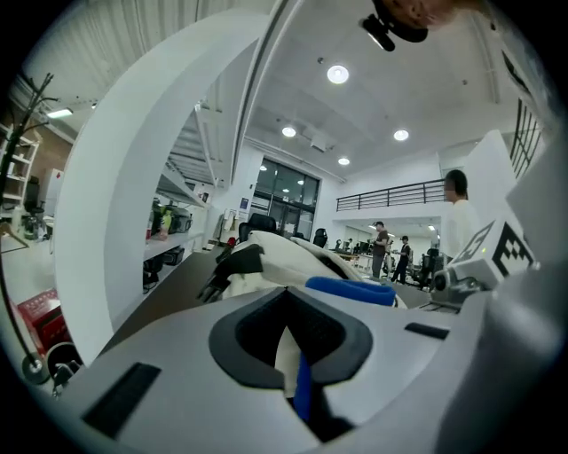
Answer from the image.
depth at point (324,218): 686.6 cm
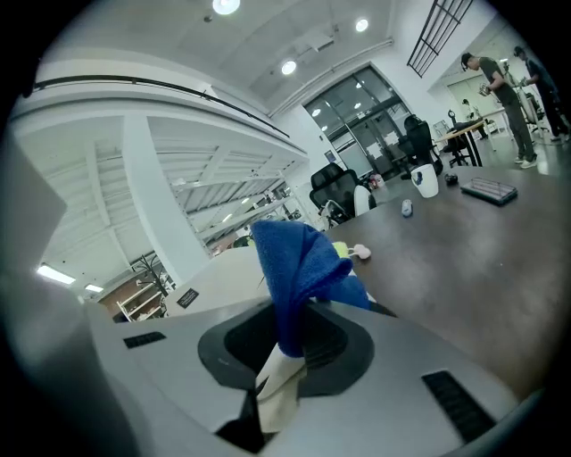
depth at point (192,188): 95.1 cm
